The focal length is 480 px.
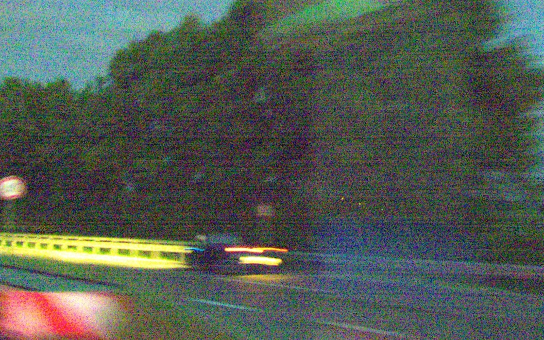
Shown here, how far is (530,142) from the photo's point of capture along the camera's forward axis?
657 inches

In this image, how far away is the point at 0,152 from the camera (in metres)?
41.8

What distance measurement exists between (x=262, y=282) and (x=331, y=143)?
22.5ft

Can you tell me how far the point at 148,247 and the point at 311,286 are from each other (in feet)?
47.5

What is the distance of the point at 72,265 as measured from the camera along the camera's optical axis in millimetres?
7870

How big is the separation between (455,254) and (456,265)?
3.06 meters

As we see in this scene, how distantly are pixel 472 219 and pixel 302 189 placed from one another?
7980 mm

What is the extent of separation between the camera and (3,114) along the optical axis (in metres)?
41.8

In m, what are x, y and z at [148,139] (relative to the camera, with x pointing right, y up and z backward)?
(-7.38, 1.74, -29.51)

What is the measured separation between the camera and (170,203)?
29.5m

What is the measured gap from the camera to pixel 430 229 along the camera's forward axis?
697 inches

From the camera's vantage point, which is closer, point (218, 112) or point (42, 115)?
point (218, 112)

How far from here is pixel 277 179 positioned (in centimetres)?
2532

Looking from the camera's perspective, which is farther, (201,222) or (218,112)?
(201,222)

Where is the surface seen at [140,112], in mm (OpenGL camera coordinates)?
(-7960, 3325, -29912)

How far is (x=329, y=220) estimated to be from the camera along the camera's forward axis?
2187 centimetres

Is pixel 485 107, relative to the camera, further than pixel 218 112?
No

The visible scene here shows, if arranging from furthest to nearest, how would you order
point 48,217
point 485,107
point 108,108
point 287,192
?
point 48,217, point 108,108, point 287,192, point 485,107

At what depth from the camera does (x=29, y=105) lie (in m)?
43.8

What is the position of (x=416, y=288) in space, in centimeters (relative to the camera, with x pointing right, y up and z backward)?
(391, -309, -1278)

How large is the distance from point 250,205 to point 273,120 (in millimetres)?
4824

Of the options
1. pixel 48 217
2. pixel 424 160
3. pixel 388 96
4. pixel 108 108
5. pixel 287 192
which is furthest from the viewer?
pixel 48 217

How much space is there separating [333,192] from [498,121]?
288 inches
